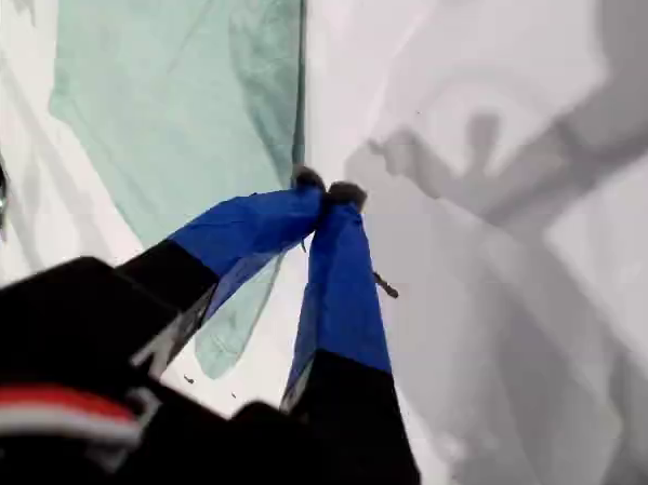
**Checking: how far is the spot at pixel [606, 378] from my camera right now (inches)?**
5.7 in from the camera.

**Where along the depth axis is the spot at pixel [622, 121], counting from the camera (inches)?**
5.2 in, roughly.

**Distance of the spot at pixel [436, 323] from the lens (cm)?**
I'd say 18.0 cm.

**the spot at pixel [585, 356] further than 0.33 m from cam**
no

